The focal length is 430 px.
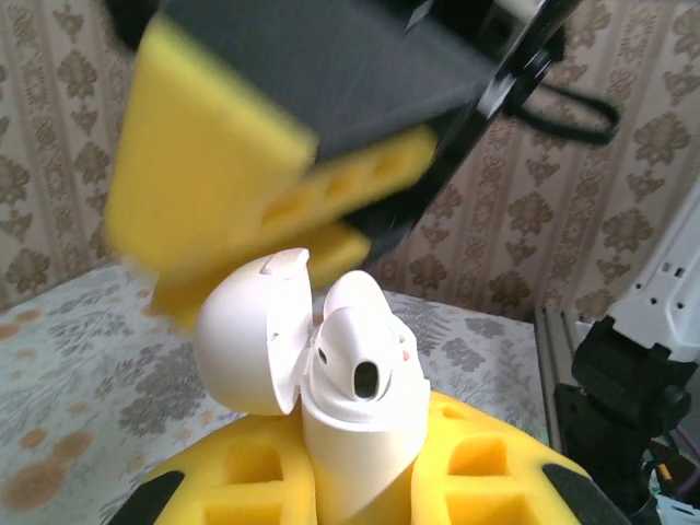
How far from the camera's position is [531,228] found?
0.677m

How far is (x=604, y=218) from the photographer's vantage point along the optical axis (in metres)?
0.640

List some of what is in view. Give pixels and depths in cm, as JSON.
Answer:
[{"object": "white earbud", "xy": [361, 356], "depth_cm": 6.0}, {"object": "white charging case", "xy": [366, 438], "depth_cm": 5.9}]

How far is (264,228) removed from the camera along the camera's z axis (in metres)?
0.076

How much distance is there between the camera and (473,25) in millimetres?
97

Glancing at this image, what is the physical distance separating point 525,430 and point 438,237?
353 mm

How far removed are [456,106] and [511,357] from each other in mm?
571

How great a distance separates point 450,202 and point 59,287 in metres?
0.624

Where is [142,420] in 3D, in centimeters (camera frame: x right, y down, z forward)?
(-21.4, 15.9, 42.8)

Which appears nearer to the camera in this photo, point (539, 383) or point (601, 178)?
point (539, 383)

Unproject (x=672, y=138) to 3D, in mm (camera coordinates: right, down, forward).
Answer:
(436, -171, 577)

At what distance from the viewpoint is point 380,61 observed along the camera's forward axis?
0.072 m

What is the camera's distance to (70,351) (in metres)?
0.511

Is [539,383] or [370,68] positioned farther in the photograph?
[539,383]

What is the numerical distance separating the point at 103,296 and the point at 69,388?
204 mm

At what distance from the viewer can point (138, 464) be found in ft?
1.253

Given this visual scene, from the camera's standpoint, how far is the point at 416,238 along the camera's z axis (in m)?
0.743

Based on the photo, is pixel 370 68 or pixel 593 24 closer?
pixel 370 68
